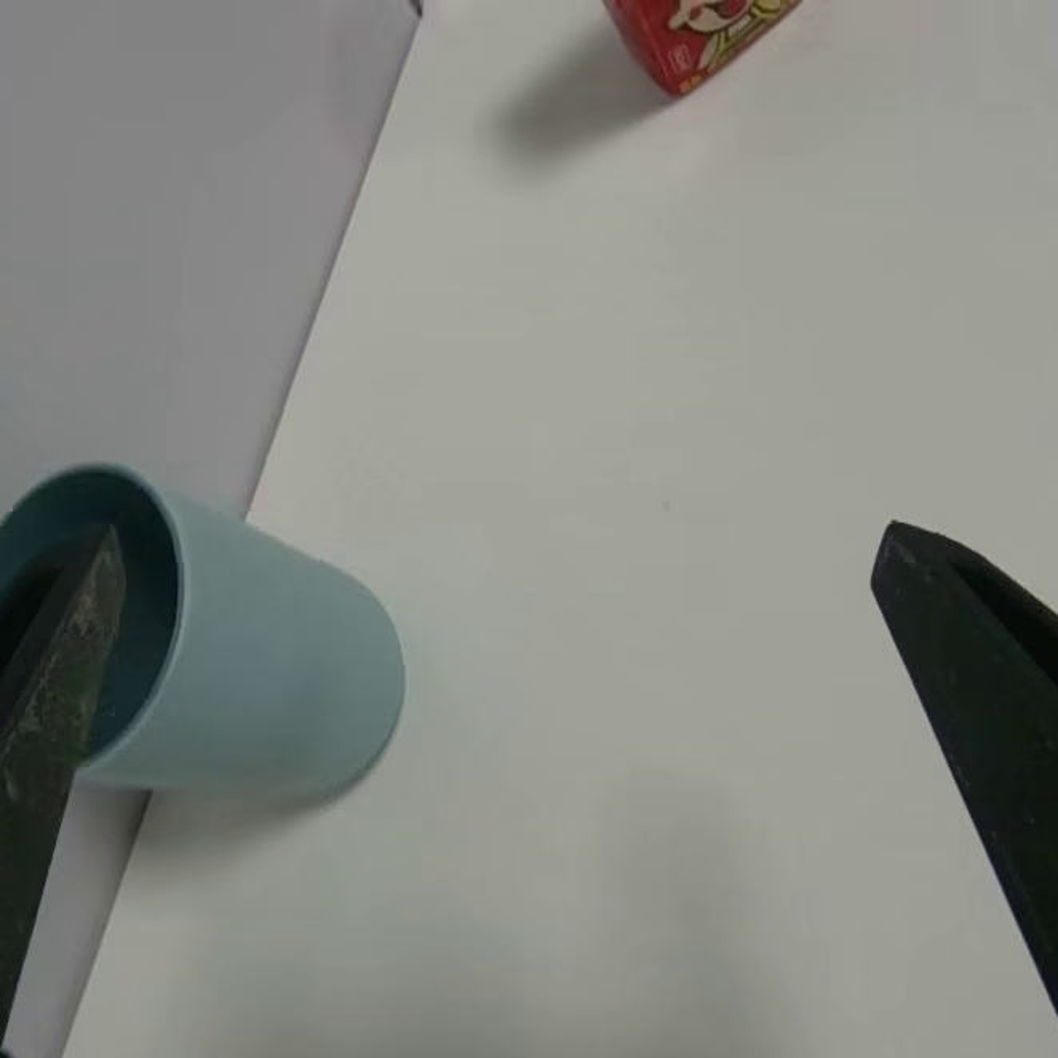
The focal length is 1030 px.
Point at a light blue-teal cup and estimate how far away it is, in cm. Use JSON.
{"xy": [270, 672], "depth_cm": 24.8}
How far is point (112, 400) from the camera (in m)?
0.319
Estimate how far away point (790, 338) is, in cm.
28.0
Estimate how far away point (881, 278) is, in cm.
27.1
